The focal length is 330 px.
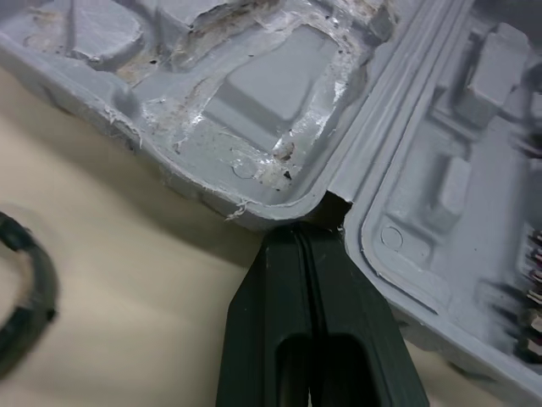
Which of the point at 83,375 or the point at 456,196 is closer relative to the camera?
the point at 83,375

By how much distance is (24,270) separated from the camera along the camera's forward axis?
0.086 metres

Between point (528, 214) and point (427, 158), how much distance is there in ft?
0.145

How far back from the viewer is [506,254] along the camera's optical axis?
0.368 ft

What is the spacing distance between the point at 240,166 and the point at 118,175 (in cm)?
3.7

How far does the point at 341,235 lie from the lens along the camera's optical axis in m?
0.083

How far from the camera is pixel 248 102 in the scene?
10.9 centimetres

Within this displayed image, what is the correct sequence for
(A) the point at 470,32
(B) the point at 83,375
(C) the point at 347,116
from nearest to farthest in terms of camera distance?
(B) the point at 83,375
(C) the point at 347,116
(A) the point at 470,32

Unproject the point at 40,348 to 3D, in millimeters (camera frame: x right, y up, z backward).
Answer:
(-56, -35, -82)

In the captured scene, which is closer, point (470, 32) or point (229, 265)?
point (229, 265)

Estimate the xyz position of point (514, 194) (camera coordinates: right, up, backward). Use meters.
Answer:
(0.094, 0.004, -0.125)

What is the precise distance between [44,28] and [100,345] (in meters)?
0.092

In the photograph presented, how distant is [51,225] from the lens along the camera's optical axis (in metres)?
0.094

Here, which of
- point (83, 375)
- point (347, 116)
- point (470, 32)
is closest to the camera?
point (83, 375)

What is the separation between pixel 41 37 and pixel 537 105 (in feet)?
0.643

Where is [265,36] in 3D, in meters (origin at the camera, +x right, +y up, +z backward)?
(-0.001, 0.062, -0.123)

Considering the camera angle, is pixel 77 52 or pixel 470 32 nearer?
pixel 77 52

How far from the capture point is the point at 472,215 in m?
0.116

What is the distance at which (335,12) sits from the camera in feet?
0.463

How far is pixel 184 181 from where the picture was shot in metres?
0.080

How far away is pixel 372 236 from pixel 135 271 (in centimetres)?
6.5

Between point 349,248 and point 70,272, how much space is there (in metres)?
0.074

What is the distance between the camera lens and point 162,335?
0.088m
